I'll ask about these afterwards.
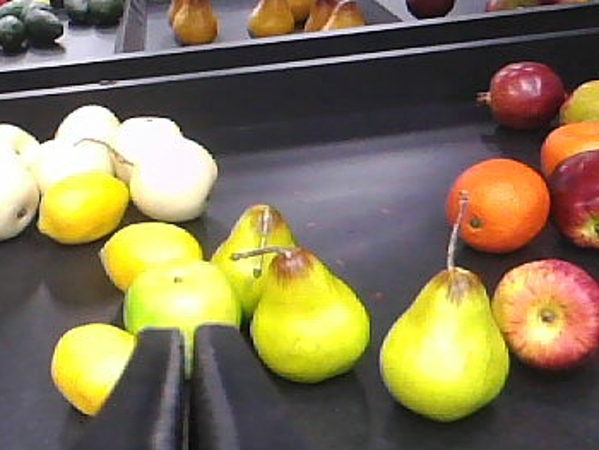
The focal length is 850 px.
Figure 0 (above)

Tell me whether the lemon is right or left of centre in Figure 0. left
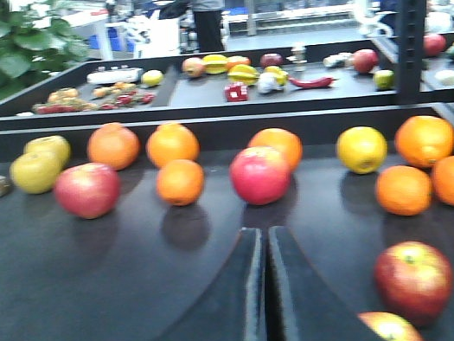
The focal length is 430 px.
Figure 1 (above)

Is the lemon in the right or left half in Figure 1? right
